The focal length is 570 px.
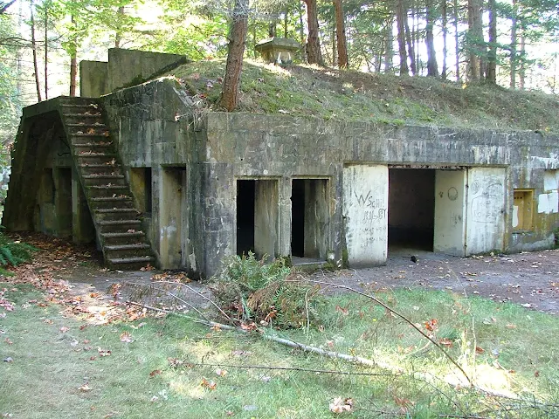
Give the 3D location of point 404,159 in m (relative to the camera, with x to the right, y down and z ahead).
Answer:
(2.81, -1.13, 12.70)

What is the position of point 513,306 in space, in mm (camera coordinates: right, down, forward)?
(3466, 1445, 8398)

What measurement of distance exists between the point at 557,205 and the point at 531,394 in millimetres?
12710

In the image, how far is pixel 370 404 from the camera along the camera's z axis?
15.3 feet

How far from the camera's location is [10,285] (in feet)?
30.4

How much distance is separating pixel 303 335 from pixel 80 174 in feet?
24.4

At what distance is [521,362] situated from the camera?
5.88 meters

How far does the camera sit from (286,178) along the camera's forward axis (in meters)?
11.0

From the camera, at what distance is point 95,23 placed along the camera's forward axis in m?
19.7

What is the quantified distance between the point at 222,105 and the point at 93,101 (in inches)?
189

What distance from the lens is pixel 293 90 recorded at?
12.8 metres

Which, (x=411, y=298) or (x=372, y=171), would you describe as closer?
(x=411, y=298)

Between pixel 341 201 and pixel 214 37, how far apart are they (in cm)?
1388

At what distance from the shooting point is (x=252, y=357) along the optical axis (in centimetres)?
592

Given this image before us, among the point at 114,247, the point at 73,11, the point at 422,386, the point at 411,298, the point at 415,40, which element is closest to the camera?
the point at 422,386

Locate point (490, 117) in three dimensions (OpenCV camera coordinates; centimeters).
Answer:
(591, -258, 1586)

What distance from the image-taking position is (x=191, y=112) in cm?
1033

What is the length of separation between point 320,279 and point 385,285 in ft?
4.01

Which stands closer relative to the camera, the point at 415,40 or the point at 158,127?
the point at 158,127

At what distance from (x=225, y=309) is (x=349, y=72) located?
10647mm

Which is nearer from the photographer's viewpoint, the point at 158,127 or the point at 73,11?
the point at 158,127

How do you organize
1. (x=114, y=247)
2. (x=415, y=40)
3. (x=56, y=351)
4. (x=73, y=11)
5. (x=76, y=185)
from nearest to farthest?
(x=56, y=351)
(x=114, y=247)
(x=76, y=185)
(x=73, y=11)
(x=415, y=40)

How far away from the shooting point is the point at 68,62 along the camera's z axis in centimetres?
2992
